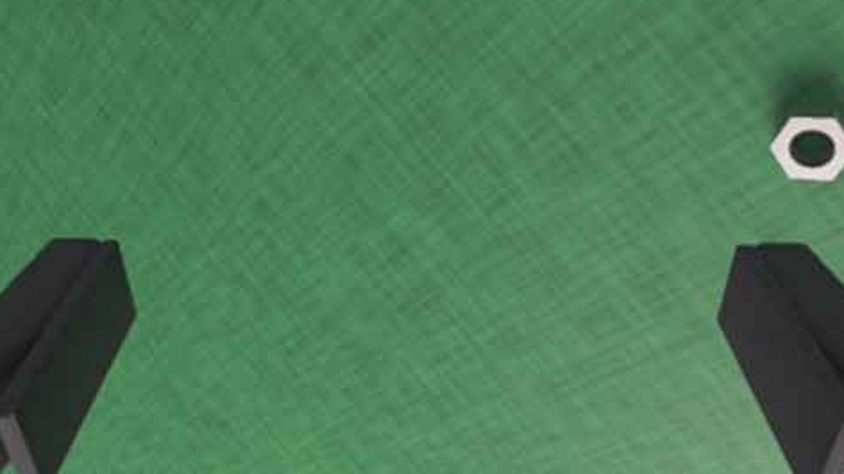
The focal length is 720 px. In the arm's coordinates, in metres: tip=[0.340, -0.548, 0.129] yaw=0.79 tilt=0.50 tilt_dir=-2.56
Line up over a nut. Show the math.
Nut: pixel (812, 163)
Spot straight below the gripper: (578, 116)
Offset right in the picture ≈ 0.050 m
Offset up in the picture ≈ 0.000 m
Picture right, in the arm's axes = (cos(yaw), sin(yaw)) = (cos(0.79), sin(0.79)) = (0.704, 0.710)
Picture up, in the arm's axes = (-sin(yaw), cos(yaw)) = (-0.710, 0.704)
Move = offset right * picture right + offset up * picture up = 0.050 * (0.704, 0.710) + 0.000 * (-0.710, 0.704) = (0.035, 0.035) m
Target = tip + move = (0.340, -0.548) + (0.035, 0.035) = (0.375, -0.513) m
Length of the move = sqrt(0.035^2 + 0.035^2) = 0.049 m
Already lined up (within 0.02 m)? 0.049 >= 0.02, so no
